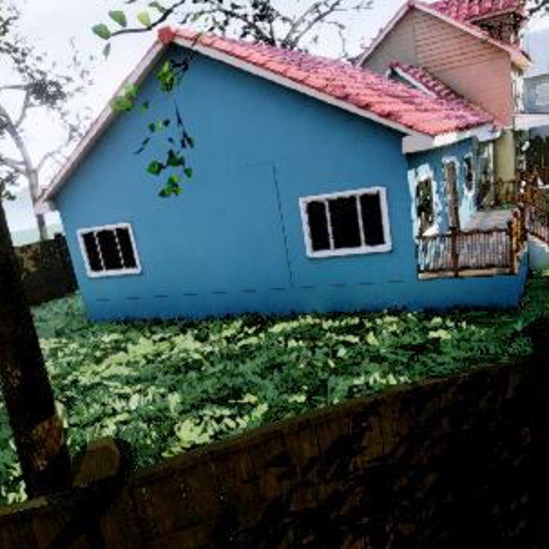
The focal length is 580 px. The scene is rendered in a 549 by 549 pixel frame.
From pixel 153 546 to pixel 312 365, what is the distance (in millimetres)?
8473

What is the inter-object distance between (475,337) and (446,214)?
6232 mm

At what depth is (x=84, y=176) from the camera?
1615 centimetres

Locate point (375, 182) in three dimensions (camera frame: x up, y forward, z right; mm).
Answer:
(1922, 12814, 2147)

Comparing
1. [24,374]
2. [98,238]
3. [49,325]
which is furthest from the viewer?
[49,325]

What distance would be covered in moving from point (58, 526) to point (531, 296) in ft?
40.0

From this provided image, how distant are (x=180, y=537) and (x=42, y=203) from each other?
15.3 metres

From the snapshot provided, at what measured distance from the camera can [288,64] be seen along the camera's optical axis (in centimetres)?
1412

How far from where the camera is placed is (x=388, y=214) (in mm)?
12862

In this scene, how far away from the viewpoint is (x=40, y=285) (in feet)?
72.4

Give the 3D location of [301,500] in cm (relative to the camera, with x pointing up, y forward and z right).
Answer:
(-134, 330, 16)

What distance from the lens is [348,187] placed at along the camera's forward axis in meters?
13.1

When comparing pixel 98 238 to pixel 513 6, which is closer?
pixel 98 238

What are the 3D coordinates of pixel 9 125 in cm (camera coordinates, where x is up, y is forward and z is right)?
(731, 2962, -1329)

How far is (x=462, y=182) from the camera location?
18.9 m

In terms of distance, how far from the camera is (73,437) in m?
9.18

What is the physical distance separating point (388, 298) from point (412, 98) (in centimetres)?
679

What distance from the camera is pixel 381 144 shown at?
12588 mm

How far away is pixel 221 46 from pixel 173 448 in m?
9.17

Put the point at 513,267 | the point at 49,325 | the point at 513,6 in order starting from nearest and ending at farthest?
the point at 513,267 < the point at 49,325 < the point at 513,6

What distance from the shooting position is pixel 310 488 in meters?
3.32

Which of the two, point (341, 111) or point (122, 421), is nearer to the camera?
point (122, 421)

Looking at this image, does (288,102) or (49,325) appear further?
(49,325)
